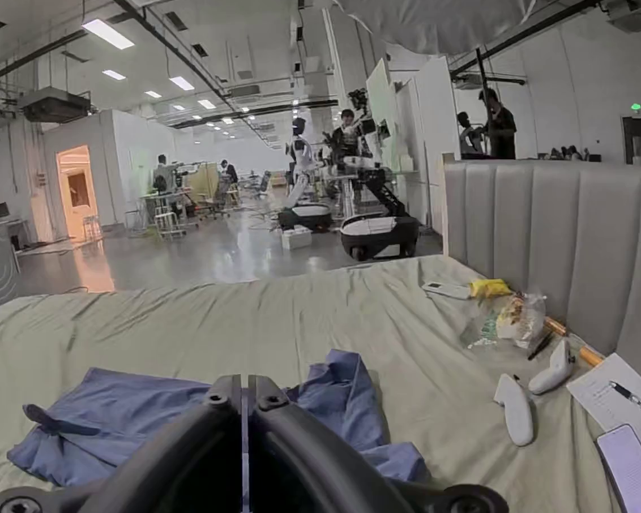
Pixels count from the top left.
Query: The surface at (49, 34) and the shirt @ (112, 420): which one is nearer to the camera?
Result: shirt @ (112, 420)
Query: What is the Euclidean distance between the snack bag @ (517, 319) and the shirt @ (112, 420)? (Unit: m)
Result: 0.79
Query: please estimate depth for the snack bag @ (517, 319)
(Unit: m)
Result: 0.59
Query: In this picture, how far from the camera is the surface at (10, 385)? (Unit: m)
Result: 0.45
